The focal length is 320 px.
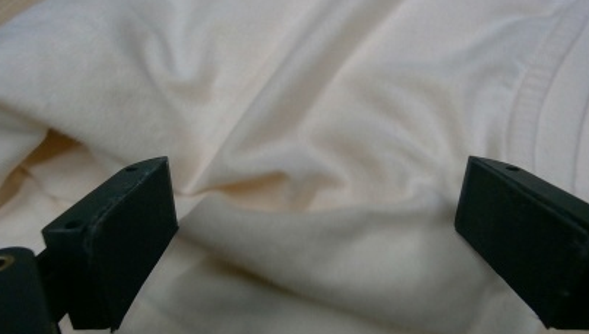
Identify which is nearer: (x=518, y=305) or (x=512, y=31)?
(x=518, y=305)

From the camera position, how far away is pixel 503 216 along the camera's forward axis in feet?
0.246

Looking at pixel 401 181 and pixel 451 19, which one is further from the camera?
pixel 451 19

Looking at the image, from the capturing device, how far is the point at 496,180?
0.076 meters

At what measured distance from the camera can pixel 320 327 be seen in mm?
101

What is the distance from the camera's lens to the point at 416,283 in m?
0.083

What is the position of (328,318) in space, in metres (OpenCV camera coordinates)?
(0.011, 0.049, 0.102)

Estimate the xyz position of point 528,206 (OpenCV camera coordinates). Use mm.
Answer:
(51, 9, 69)

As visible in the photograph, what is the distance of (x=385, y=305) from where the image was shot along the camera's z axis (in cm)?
8.4

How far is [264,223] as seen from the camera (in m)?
0.085

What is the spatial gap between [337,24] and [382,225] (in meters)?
0.079

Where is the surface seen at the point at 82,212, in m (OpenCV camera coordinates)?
(-0.042, 0.009, 0.062)

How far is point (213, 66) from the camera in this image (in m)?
0.122

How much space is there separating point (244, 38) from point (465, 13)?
0.088 m

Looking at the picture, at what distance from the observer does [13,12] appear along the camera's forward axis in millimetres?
171

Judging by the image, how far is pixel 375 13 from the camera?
0.411 ft

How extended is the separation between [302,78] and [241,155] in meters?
0.037

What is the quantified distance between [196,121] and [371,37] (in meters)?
0.075

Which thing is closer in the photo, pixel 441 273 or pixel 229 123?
pixel 441 273

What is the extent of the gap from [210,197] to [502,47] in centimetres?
11.7

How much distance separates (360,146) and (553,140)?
61mm
